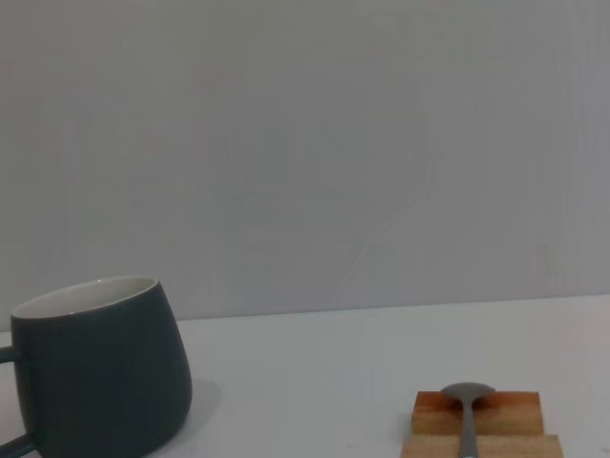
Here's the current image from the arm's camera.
Which is closer to the camera if you compare the surface at <23, 112> and the surface at <557, 370>?
A: the surface at <557, 370> B: the surface at <23, 112>
A
what depth is the surface at <112, 276> at
A: 57.5 centimetres B: 190.3 centimetres C: 127.7 centimetres D: 85.7 centimetres
A
Is the surface at <20, 268> less than 81 centimetres away from where the picture was taken?
A: No B: Yes
B
Camera-to-surface at <46, 21> range?
A: 50.6 centimetres B: 29.0 centimetres C: 16.6 centimetres
A
